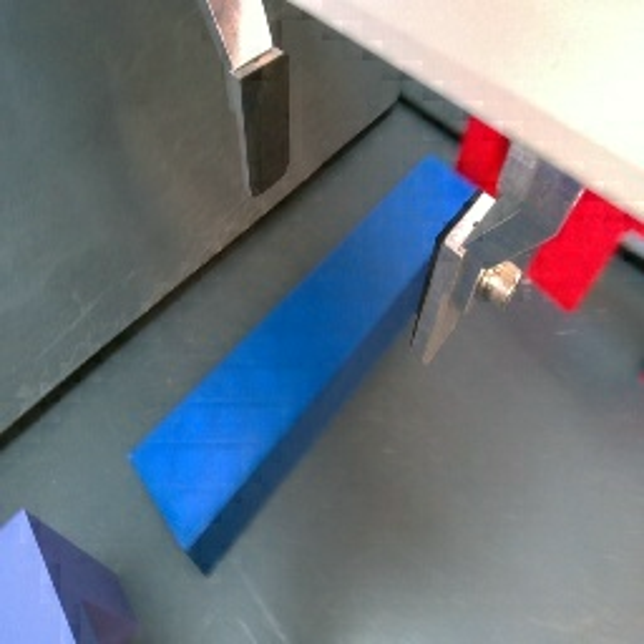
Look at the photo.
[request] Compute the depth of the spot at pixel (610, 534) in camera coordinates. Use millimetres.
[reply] 173
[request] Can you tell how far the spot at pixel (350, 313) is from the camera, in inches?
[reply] 7.1
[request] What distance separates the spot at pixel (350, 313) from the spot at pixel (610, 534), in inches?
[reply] 5.4
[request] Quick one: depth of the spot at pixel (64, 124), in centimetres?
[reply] 18.8
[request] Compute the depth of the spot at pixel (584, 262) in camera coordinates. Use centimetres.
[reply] 21.0
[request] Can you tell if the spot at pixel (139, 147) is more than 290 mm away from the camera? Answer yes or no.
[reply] no
